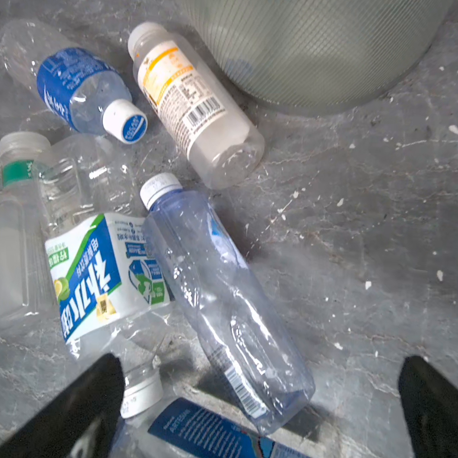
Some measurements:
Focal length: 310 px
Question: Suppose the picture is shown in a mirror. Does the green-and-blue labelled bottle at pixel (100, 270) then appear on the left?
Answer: no

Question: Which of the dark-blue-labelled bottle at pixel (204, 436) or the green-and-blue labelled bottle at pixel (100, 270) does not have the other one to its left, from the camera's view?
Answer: the green-and-blue labelled bottle

